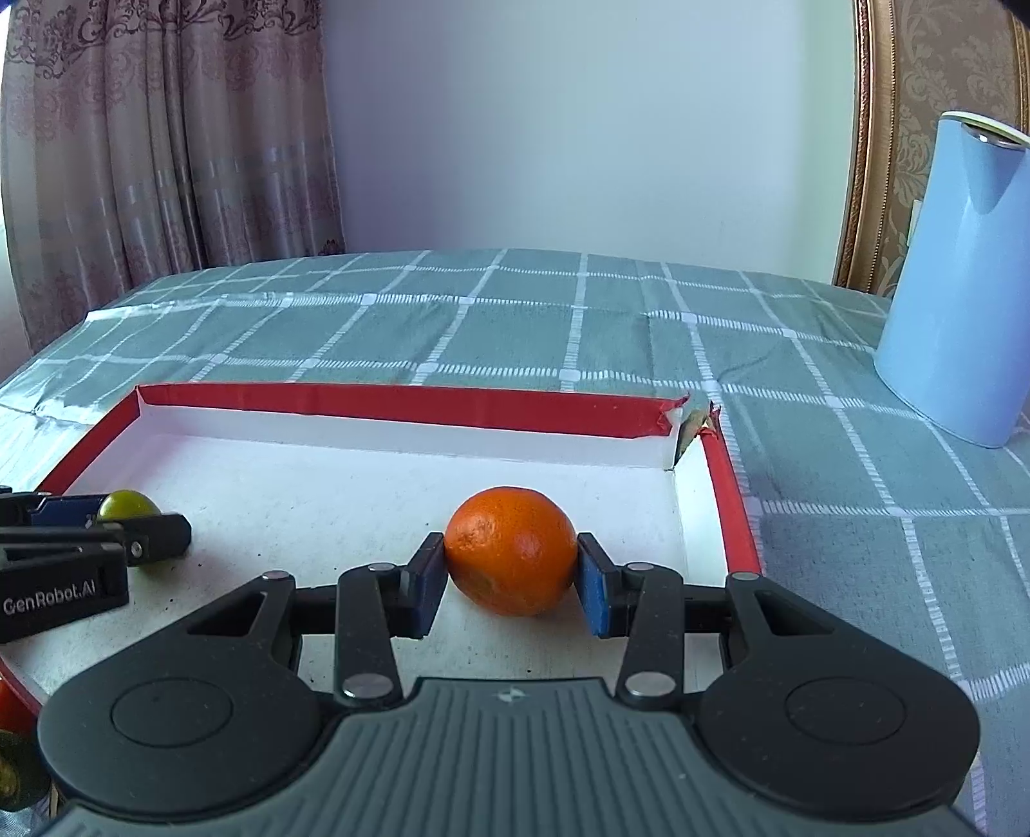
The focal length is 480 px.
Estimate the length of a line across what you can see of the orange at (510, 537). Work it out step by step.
Physical span ≈ 3.5 cm
Edge pixels: (510, 487), (510, 616)
Apparent span = 616 - 487 = 129 px
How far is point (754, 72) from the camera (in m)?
0.622
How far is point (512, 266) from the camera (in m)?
0.474
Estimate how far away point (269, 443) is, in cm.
23.7
